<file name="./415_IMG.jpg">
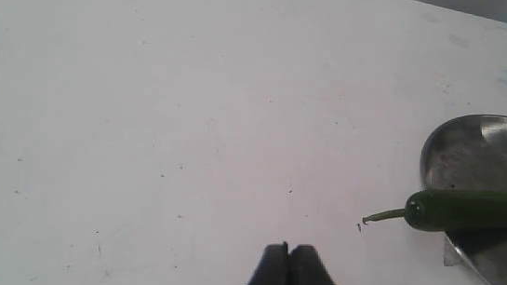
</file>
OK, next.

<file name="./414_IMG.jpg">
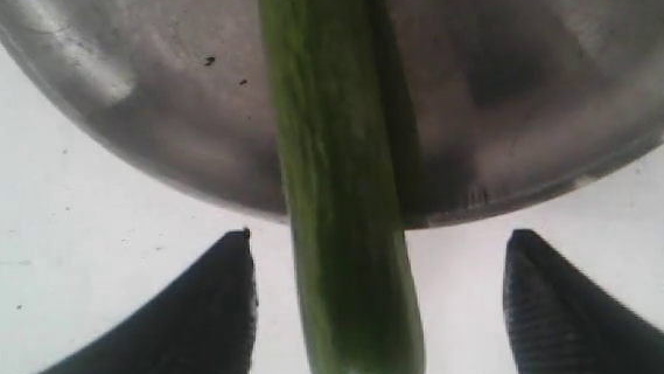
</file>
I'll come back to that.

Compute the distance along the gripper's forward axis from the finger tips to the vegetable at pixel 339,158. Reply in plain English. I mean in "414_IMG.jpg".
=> The forward distance from the fingertips along the gripper's pointing direction to the vegetable at pixel 339,158 is 38 millimetres.
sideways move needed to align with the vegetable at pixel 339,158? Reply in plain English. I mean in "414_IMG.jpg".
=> The horizontal offset in the image from the tool tip to the vegetable at pixel 339,158 is 10 millimetres to the left.
